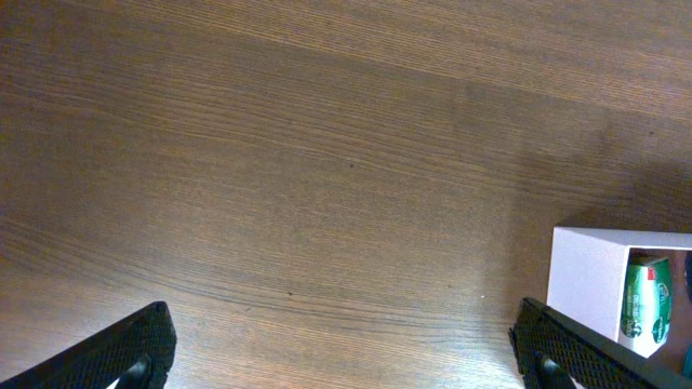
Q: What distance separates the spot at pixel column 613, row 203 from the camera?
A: 0.359 m
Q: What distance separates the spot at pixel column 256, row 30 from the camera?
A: 0.345 m
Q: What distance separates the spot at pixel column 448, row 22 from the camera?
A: 0.347 m
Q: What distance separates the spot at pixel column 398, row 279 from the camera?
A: 0.361 m
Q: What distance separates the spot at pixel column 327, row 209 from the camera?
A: 0.356 m
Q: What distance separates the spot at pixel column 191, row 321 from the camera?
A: 0.362 m
